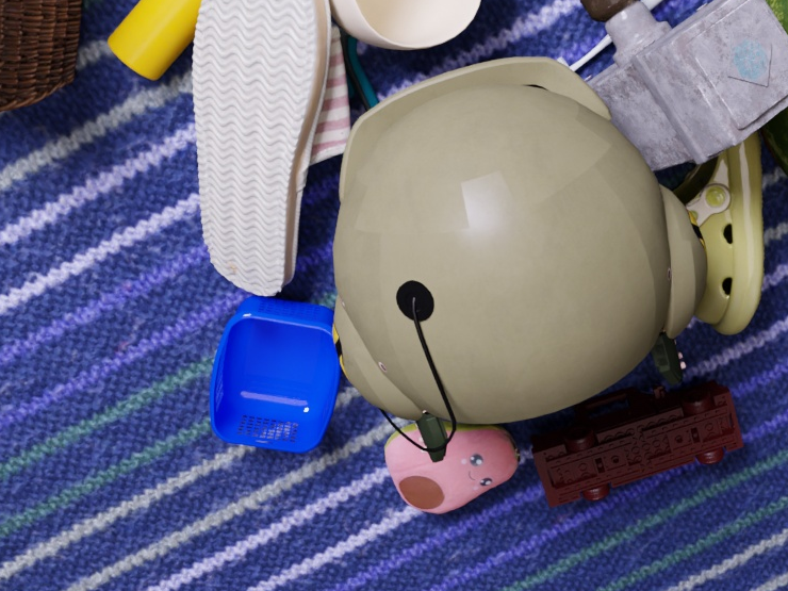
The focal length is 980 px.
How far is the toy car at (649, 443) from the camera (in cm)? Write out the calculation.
Endpoints: (537, 468), (734, 406)
Physical size ≈ 17.6 cm
Size in pixels = √((734 - 537)² + (468 - 406)²) = 207 px
Depth = focal length · physical size / size in pixels = 980 · 17.6 / 207 = 83.3 cm
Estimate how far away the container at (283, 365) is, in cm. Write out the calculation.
Endpoints: (275, 298), (275, 450)
Physical size ≈ 12.1 cm
Size in pixels = 450 - 298 = 152 px
Depth = focal length · physical size / size in pixels = 980 · 12.1 / 152 = 78.0 cm
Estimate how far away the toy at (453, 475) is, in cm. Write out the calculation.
Endpoints: (389, 474), (518, 457)
Physical size ≈ 11.0 cm
Size in pixels = √((518 - 389)² + (474 - 457)²) = 130 px
Depth = focal length · physical size / size in pixels = 980 · 11.0 / 130 = 82.9 cm
